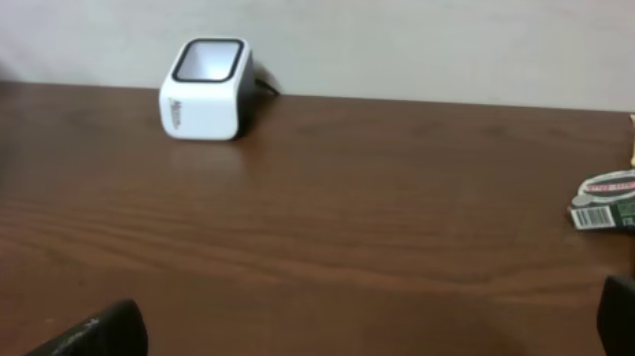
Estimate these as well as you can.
how far is it pixel (198, 310) to pixel (613, 63)
Answer in mm. A rough figure will do. Just the number.
Answer:
530
Compute the depth of pixel (365, 289) in camera coordinates. Answer in mm. A rough figure will do. Just the number.
Answer:
321
Who's farther from the camera here, pixel (613, 63) or pixel (340, 186)?
Answer:
pixel (613, 63)
Estimate the true distance between pixel (340, 186) and pixel (100, 341). Answer in mm. A rough figure will do. Just the number.
Answer:
356
